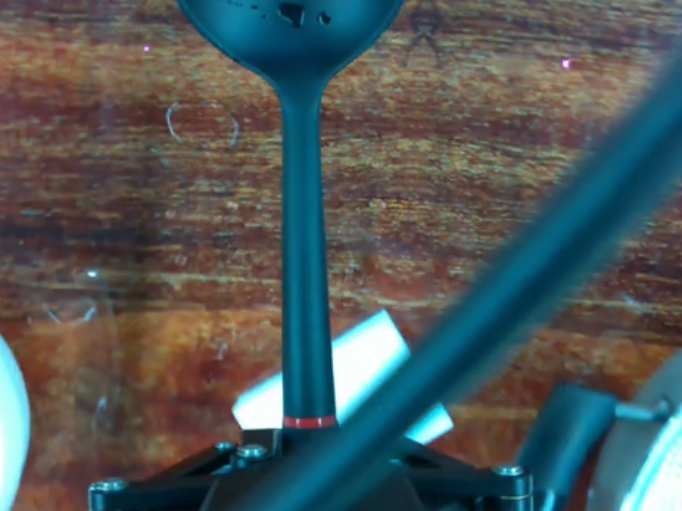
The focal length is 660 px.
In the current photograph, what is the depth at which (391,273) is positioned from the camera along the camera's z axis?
38.5cm

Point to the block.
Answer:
(345, 371)

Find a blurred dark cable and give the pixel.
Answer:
[545,259]

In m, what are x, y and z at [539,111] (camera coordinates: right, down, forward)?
(0.110, -0.080, 0.378)

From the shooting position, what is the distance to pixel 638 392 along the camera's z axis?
1.195 feet

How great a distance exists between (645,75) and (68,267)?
0.343m

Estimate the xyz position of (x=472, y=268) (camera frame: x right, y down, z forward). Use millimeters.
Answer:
(75, 8, 384)

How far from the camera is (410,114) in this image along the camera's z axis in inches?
14.84

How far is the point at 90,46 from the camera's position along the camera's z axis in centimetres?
37.1

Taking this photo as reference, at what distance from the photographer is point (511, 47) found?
0.374 m

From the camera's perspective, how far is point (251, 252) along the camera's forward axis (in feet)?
1.255

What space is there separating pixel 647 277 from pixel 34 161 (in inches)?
13.99

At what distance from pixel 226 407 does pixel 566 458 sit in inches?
7.66

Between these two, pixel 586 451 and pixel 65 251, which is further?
pixel 65 251

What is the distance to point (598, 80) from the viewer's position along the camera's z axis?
37.7 centimetres

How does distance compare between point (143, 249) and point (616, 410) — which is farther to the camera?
point (143, 249)

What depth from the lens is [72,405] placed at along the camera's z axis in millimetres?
389

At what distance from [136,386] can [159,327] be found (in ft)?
0.126
